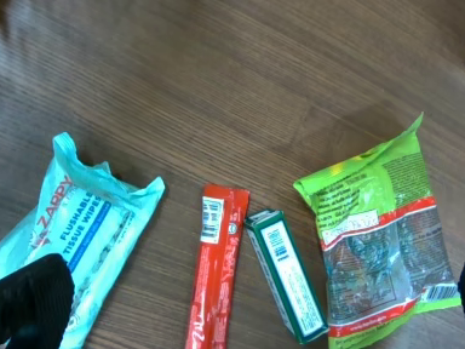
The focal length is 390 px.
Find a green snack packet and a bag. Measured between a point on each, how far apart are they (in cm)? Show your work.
Green snack packet: pixel (368, 196), depth ≈ 30.3 cm
Bag: pixel (86, 222), depth ≈ 24.1 cm
Offset in the image plane ≈ 19.0 cm
Depth offset = 30.3 - 24.1 = 6.2 cm
Distance = sqrt(offset in the image plane^2 + depth offset^2) = sqrt(19.0^2 + 6.2^2) = 20.0 cm
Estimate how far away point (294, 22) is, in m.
0.341
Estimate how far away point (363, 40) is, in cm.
36.3
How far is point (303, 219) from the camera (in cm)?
32.5
